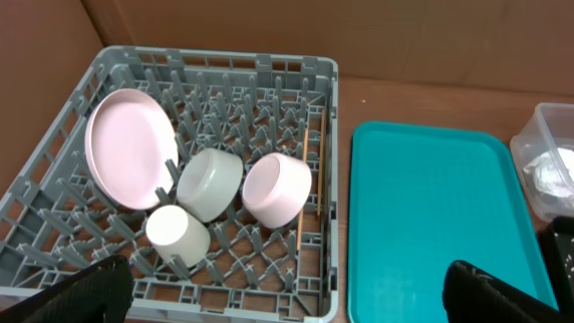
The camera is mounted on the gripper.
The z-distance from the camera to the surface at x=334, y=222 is 452 mm.
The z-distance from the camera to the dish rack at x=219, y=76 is 693 mm.
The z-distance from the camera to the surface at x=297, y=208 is 470 mm.
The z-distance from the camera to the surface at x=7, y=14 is 565 mm.
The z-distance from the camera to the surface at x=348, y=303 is 473 mm.
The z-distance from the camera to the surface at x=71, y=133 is 590 mm.
